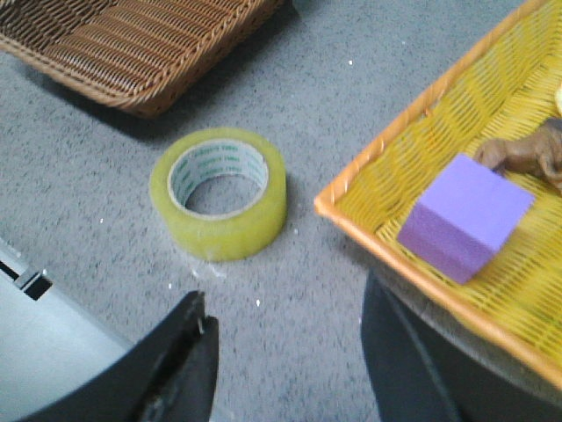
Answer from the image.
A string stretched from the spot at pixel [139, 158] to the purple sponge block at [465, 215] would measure 299 millimeters.
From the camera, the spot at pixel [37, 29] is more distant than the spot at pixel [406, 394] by 417 millimeters.
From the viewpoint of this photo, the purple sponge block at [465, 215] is 292 millimeters away.
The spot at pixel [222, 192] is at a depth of 403 millimeters.
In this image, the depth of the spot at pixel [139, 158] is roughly 426 millimeters.
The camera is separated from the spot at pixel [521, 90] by 443 millimeters.
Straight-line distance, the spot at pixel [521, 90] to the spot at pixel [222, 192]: 318 millimeters.
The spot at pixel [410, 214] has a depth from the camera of 311 millimeters.
